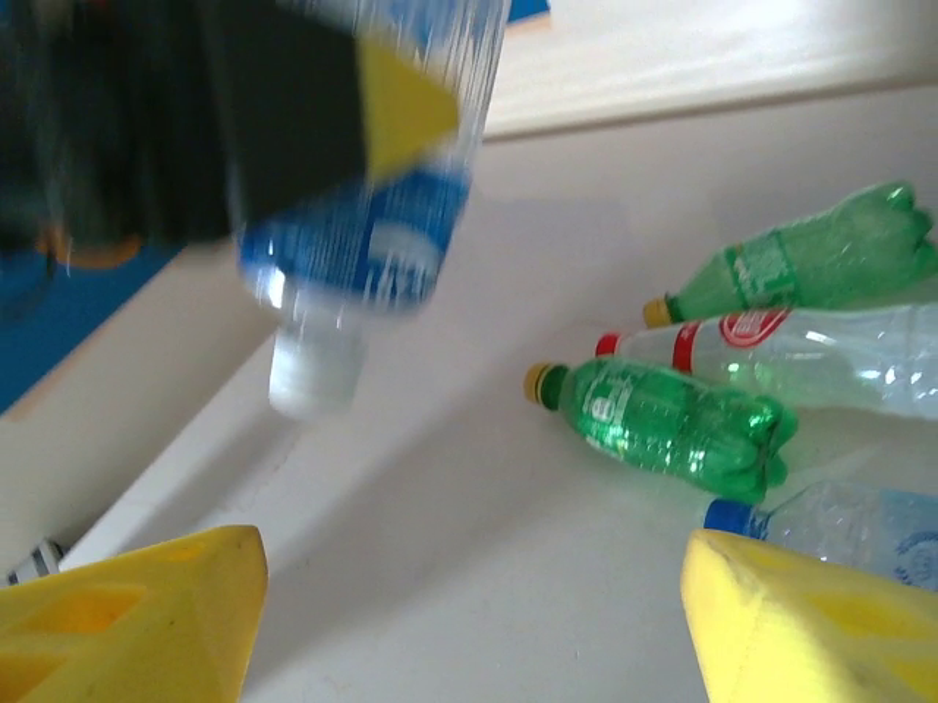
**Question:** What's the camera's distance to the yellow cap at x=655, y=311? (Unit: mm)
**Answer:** Approximately 387 millimetres

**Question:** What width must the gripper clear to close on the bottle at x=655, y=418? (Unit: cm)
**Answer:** Approximately 5.4 centimetres

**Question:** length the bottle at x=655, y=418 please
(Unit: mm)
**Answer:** Approximately 158 millimetres

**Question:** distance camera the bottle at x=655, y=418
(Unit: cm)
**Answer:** Approximately 30.0 centimetres

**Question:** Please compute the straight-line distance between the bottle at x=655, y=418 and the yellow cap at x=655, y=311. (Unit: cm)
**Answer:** Approximately 11.0 centimetres

